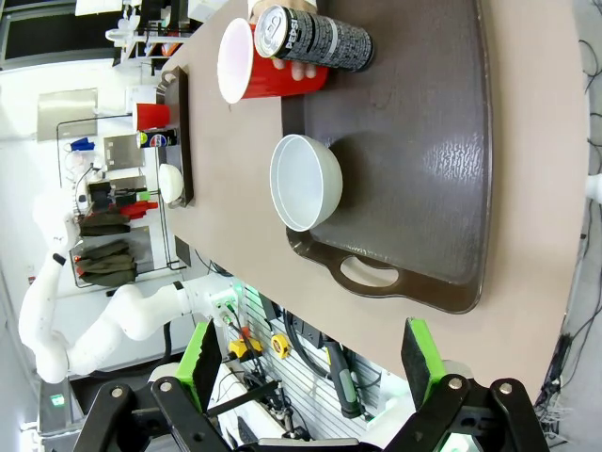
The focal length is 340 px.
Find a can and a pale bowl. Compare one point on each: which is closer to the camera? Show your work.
Can: pixel (315, 36), depth ≈ 27.6 cm
Pale bowl: pixel (306, 182), depth ≈ 44.0 cm
Compare the depths: 27.6 < 44.0
Answer: can
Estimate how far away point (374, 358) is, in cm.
41.4
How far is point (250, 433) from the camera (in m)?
1.137
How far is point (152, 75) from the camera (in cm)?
358.9
